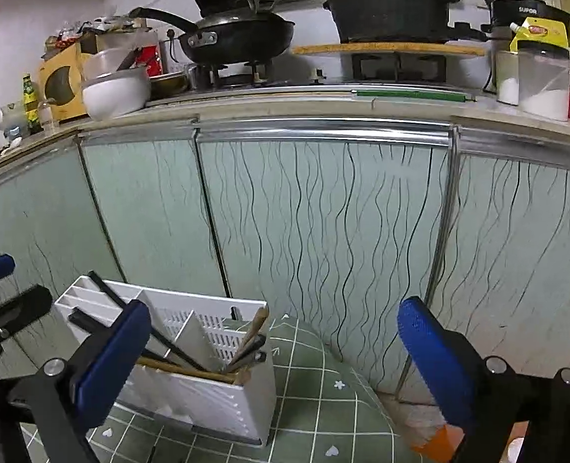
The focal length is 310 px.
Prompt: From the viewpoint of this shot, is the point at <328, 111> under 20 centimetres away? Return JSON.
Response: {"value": false}

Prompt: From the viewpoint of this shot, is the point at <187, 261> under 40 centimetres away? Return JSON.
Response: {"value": false}

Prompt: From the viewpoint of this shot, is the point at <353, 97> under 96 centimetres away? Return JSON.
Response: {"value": true}

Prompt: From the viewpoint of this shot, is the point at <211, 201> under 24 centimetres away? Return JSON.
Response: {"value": false}

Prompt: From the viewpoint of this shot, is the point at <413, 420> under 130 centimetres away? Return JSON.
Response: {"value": true}

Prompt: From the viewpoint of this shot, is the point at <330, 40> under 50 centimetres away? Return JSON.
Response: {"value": false}

